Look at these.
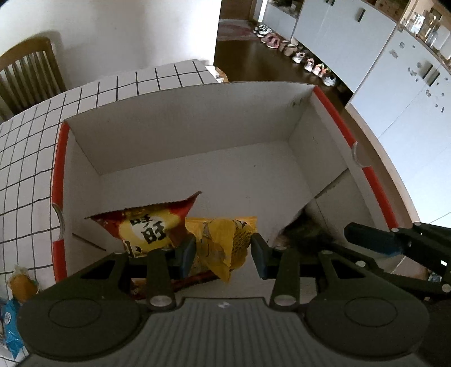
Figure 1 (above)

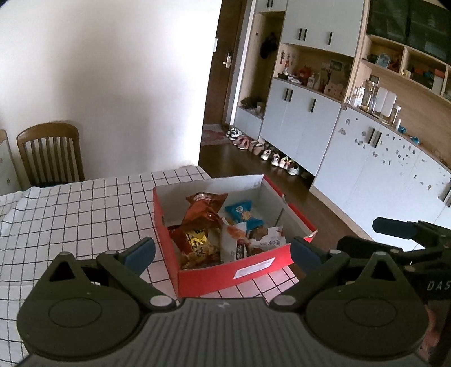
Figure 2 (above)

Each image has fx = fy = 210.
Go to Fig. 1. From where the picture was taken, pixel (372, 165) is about 131.8 cm away.
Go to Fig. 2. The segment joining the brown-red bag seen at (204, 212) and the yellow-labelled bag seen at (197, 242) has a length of 6.0 cm.
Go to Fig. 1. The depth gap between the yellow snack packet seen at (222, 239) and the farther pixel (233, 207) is 12.1 cm.
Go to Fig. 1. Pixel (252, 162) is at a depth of 27.6 cm.
